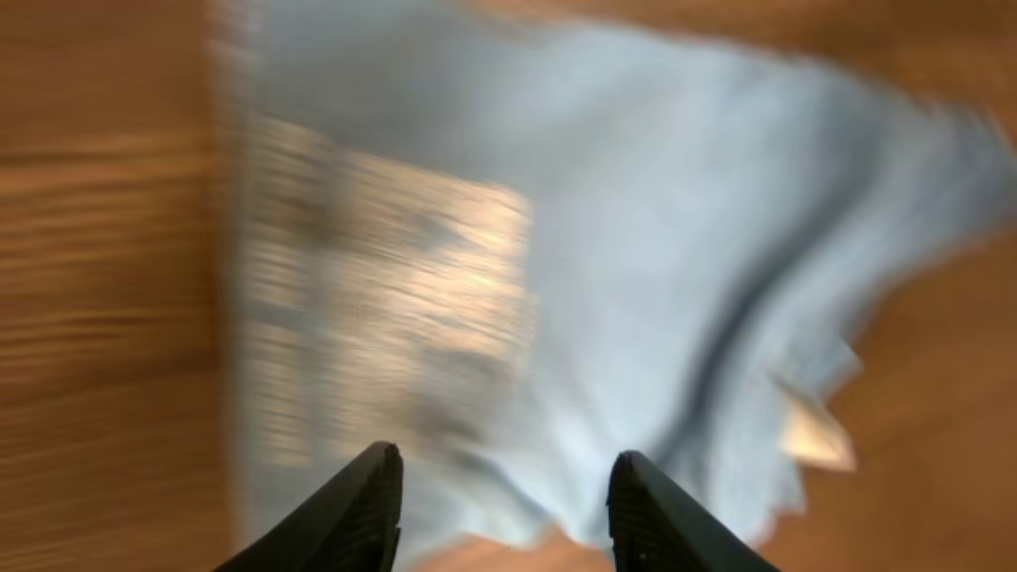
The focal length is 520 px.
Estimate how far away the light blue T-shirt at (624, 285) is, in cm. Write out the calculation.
True size ≈ 27.1 cm
Edges: (229, 285), (885, 285)
Size in the image = 885 − 229 = 656 px
Distance from the camera = focal length × true size / size in the image = 520 × 27.1 / 656 = 21.5 cm
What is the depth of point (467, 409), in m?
0.212
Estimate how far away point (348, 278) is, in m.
0.184
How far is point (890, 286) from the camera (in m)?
0.232
